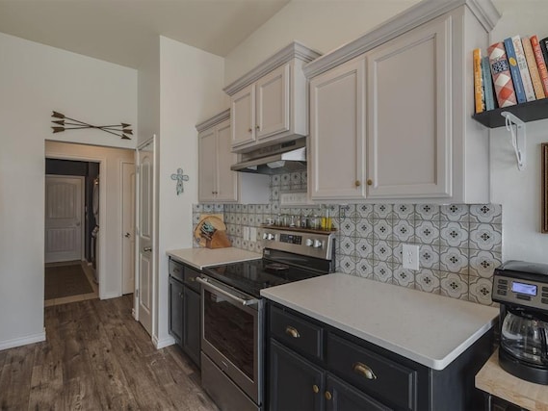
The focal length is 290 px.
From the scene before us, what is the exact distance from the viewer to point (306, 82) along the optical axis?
5.83 feet

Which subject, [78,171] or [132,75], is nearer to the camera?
[132,75]

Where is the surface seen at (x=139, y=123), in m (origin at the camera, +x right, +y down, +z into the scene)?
(-1.57, -0.95, 3.41)

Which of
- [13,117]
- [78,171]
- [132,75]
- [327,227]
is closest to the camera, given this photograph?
[327,227]

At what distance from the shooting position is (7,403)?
2007 millimetres

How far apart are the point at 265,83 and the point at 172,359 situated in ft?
7.87

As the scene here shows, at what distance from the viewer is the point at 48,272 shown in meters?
5.78

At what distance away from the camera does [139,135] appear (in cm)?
341

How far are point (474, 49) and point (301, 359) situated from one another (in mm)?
1490

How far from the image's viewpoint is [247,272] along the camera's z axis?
2.04 metres

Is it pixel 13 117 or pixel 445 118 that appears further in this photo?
pixel 13 117

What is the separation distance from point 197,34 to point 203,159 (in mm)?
1182

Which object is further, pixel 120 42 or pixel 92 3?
pixel 120 42

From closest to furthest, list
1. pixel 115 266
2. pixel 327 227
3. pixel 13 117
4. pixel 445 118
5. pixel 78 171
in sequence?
pixel 445 118, pixel 327 227, pixel 13 117, pixel 115 266, pixel 78 171

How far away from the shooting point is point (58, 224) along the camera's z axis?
6899 mm

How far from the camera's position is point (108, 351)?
2693 mm

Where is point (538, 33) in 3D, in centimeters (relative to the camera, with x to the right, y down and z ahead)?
(107, -70, 118)

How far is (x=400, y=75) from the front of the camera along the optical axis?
1308 millimetres

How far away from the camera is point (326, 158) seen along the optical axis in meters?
1.64

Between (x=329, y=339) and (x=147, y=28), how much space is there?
9.75 feet

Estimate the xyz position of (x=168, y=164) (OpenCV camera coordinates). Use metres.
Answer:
(-1.02, -0.40, 2.82)

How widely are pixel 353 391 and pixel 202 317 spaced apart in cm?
131

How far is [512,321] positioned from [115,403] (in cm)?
236
